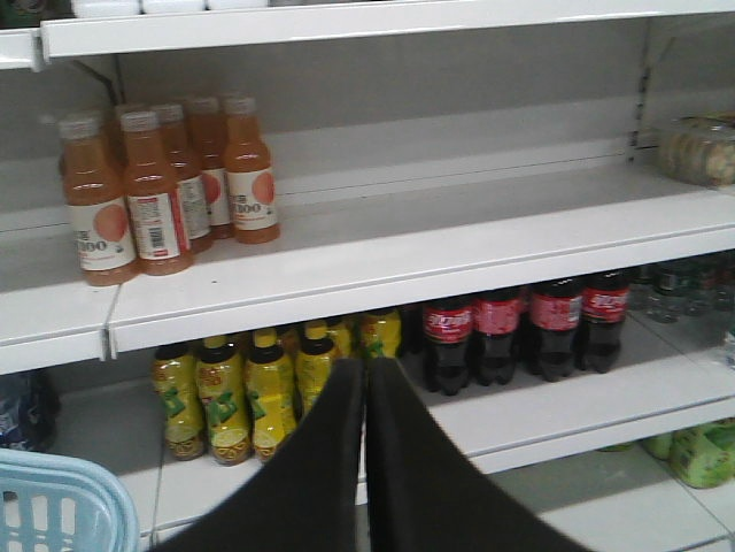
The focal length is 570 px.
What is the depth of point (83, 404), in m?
0.97
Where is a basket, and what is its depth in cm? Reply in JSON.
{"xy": [60, 488], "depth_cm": 33.6}
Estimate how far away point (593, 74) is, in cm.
100.6
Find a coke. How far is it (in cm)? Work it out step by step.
Position in the image: (448, 316)
Opposite edges: (426, 345), (466, 345)
Size in pixels = 466 - 426 = 40 px
Actual size ~ 6.3 cm
Distance from the camera = focal length * actual size / size in pixels = 570 * 6.3 / 40 = 89.8 cm
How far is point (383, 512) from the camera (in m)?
0.08
